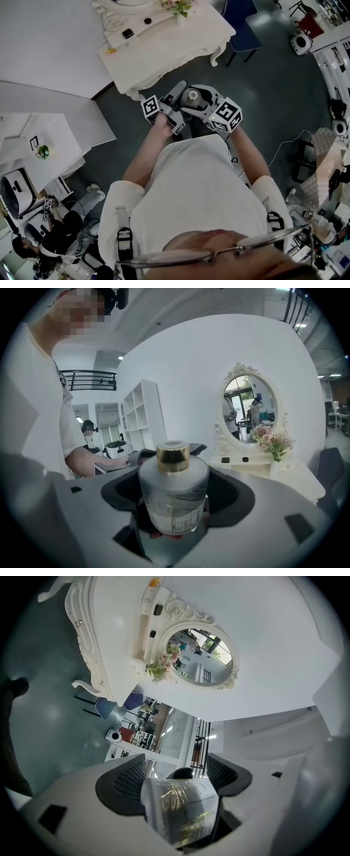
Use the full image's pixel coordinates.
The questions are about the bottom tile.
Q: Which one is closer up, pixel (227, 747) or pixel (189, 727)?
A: pixel (189, 727)
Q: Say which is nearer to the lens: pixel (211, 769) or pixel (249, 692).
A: pixel (211, 769)
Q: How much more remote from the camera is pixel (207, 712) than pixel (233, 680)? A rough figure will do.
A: 0.7 meters
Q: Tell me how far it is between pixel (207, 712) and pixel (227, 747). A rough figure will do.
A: 4.2 meters
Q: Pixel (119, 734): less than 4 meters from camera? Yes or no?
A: yes
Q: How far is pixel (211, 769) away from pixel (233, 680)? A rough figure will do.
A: 0.8 meters
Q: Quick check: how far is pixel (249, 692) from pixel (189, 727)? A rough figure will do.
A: 3.0 meters
